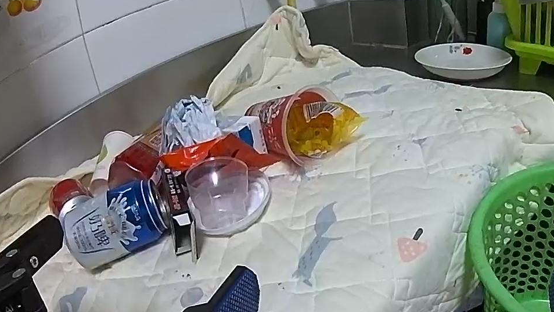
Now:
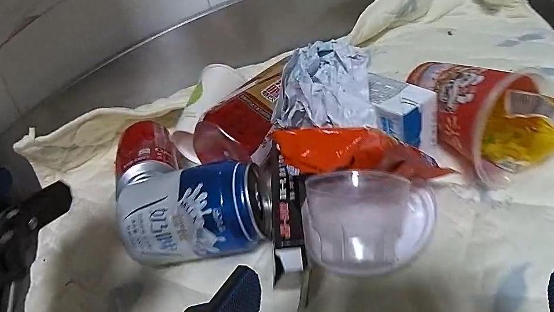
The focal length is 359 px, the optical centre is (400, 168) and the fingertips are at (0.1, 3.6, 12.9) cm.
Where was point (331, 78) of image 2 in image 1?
[192, 118]
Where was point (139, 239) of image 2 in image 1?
[82, 241]
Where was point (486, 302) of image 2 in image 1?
[309, 229]
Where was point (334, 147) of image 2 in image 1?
[198, 152]
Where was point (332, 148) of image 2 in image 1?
[197, 153]
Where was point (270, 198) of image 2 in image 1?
[165, 198]
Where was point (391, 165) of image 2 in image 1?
[232, 152]
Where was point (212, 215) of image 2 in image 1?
[131, 210]
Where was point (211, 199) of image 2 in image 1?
[129, 201]
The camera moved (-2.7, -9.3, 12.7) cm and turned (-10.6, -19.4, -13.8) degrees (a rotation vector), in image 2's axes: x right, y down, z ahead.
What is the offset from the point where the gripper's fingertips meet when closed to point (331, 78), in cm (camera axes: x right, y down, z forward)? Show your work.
Same point in image 1: (192, 118)
Lens distortion: too large to triangulate
Depth by eye ≈ 23.3 cm
Right of the camera ≈ -4.6 cm
Down from the camera ≈ -6.1 cm
Offset = (right, down, depth) - fingertips = (-4.6, -6.1, 23.3) - (0.1, 3.6, 12.9) = (-4.7, -9.7, 10.4) cm
Between the fingers? no
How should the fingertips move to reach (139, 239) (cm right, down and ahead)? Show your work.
Same point in image 1: (82, 241)
Lens distortion: too large to triangulate
Depth by eye ≈ 19.2 cm
Right of the camera ≈ -17.6 cm
Down from the camera ≈ 4.8 cm
Offset = (right, down, depth) - fingertips = (-17.6, 4.8, 19.2) - (0.1, 3.6, 12.9) = (-17.7, 1.2, 6.3) cm
Between the fingers? no
